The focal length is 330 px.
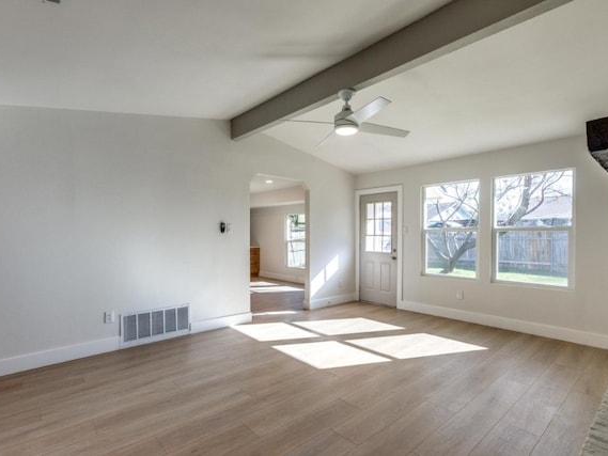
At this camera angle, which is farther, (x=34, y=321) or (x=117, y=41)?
(x=34, y=321)

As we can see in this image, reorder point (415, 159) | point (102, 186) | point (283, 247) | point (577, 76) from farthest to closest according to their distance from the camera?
point (283, 247), point (415, 159), point (102, 186), point (577, 76)

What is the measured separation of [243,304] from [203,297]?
0.64m

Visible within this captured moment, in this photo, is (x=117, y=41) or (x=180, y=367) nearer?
(x=117, y=41)

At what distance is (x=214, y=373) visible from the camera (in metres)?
3.12

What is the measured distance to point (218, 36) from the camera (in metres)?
2.33

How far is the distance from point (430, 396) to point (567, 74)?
2.88m

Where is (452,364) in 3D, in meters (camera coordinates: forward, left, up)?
(3.37, -1.49, -1.37)

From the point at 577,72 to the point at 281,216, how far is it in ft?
23.8

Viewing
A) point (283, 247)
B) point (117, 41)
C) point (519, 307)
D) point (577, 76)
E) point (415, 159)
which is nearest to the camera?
point (117, 41)

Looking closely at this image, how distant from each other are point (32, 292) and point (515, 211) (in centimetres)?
583

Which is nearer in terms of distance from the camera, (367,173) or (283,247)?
(367,173)

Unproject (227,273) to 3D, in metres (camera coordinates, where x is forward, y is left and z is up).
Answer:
(4.65, 1.10, -0.65)

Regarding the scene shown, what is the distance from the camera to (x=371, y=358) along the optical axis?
3.50m

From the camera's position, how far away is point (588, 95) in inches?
122

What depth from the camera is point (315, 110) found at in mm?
3936

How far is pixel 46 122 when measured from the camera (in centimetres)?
326

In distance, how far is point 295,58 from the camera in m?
2.79

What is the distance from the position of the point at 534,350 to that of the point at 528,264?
123cm

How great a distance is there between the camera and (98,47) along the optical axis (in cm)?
227

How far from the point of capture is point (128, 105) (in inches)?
138

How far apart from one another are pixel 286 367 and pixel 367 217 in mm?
3742

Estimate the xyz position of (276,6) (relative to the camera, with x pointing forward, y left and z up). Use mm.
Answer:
(2064, 177, 1385)
